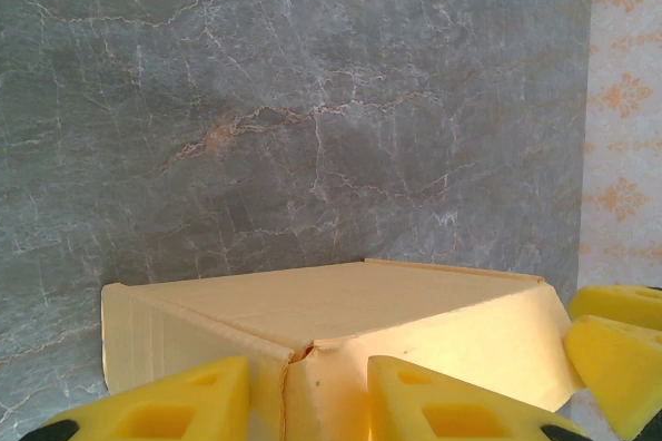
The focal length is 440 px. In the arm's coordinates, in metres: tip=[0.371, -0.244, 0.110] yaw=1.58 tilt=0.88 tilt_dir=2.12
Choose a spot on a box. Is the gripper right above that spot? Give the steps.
Box: at (339, 303)
Spot straight below the gripper: (306, 376)
Error right in the image ≈ 0.040 m
Error up in the image ≈ 0.005 m
Image right, in the arm's axes = (cos(yaw), sin(yaw)) = (cos(1.58), sin(1.58)) = (-0.009, 1.000)
Image up, in the arm's axes = (-sin(yaw), cos(yaw)) = (-1.000, -0.009)
Move = error right × image right + error up × image up = 0.040 × (-0.009, 1.000) + 0.005 × (-1.000, -0.009) = (-0.005, 0.040) m
New position = tip + move = (0.371, -0.244) + (-0.005, 0.040) = (0.366, -0.204) m
Length of the move = √((-0.005)² + 0.040²) = 0.040 m
Lined up (within 0.02 m)? 0.040 ≥ 0.02, so no
